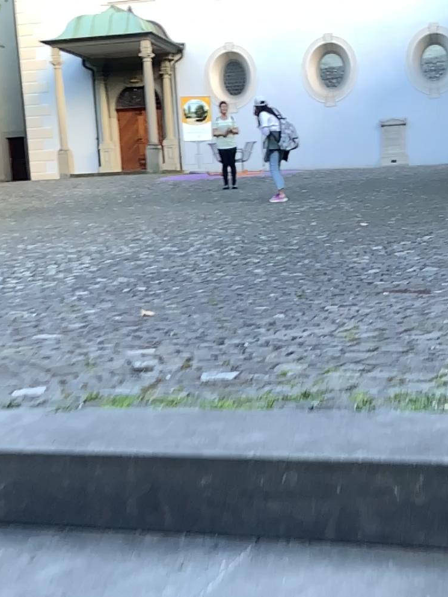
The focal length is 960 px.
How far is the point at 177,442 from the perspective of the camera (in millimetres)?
1733

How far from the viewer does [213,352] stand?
2.99 m

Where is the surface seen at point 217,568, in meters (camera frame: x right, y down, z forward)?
(-0.01, 0.42, 1.47)

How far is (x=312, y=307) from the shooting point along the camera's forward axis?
3823 millimetres

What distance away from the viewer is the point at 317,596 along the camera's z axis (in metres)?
1.35

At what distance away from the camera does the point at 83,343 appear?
337cm

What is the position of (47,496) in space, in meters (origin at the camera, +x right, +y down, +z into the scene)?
(-0.32, 0.36, 1.71)

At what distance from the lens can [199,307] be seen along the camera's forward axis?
4.03 metres

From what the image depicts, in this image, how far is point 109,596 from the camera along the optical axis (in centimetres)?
141

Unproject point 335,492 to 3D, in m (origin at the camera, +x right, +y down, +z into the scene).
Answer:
(0.18, 0.31, 1.50)

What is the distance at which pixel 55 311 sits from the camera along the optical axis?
13.8ft

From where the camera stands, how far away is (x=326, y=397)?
2116mm
